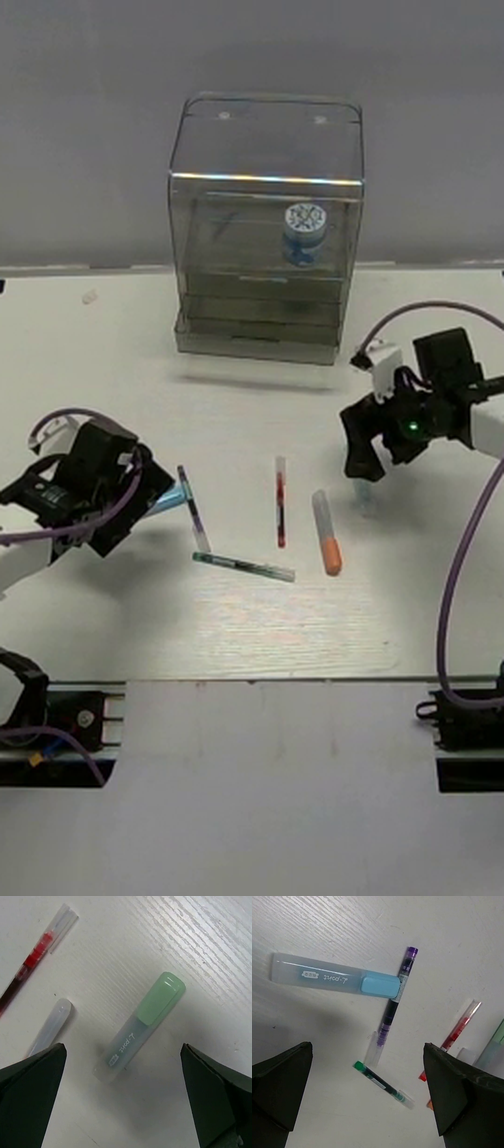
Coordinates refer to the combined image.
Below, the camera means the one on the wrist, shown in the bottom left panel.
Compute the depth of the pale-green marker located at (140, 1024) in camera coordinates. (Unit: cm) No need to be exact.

About 19 cm.

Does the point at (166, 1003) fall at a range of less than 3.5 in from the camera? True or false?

False.

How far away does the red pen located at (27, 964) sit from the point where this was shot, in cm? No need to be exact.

About 21 cm.

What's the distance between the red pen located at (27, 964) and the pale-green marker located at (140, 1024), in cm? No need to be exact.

About 12 cm.

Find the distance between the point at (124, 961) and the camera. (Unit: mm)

About 191 mm.

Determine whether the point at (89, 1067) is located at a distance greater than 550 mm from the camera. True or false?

False.

